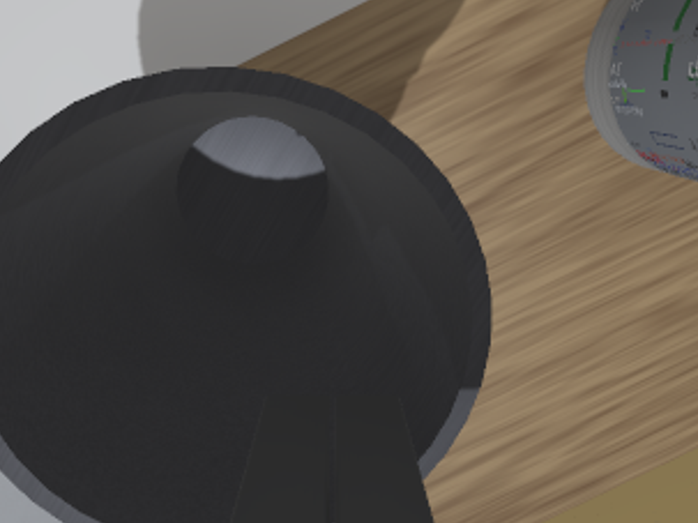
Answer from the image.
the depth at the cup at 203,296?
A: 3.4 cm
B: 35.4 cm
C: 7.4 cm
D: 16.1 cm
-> D: 16.1 cm
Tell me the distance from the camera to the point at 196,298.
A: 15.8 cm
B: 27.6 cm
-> A: 15.8 cm
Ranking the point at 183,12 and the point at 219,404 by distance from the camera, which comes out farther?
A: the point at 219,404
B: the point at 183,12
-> B: the point at 183,12
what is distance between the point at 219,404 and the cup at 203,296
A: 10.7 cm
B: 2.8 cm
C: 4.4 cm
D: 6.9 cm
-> C: 4.4 cm
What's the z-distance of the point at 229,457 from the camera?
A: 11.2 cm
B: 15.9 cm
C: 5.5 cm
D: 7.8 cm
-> A: 11.2 cm
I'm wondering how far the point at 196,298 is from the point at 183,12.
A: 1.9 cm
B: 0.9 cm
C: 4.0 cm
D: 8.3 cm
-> D: 8.3 cm
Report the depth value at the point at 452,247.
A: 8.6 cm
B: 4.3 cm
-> A: 8.6 cm
